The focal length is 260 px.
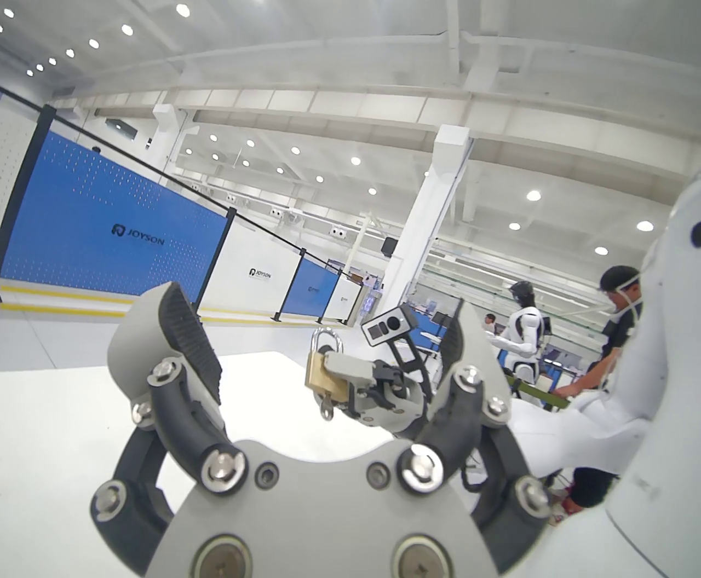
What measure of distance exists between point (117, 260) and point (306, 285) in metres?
2.717

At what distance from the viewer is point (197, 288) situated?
2.608 metres

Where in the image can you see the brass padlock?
(326, 374)

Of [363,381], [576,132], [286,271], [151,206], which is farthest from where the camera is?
[576,132]

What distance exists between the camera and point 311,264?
4.225 m

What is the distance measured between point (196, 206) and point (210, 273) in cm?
70.2

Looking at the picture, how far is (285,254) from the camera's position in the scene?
3.585m

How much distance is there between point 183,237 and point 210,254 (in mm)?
328

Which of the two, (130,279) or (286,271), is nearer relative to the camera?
(130,279)

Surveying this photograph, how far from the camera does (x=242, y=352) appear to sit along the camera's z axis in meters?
2.301

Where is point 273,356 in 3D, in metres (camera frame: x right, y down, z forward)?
(-0.186, 0.201, 0.827)

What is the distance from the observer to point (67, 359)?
1244 millimetres

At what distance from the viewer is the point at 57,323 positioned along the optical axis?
1.444 metres

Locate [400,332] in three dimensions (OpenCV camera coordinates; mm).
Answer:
(89, 52, 339)

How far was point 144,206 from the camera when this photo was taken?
1921mm

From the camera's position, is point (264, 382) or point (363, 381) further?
point (264, 382)

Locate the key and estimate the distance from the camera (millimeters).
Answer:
[326,409], 286 millimeters

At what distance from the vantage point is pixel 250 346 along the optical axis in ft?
8.270

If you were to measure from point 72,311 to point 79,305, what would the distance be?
4.89 inches
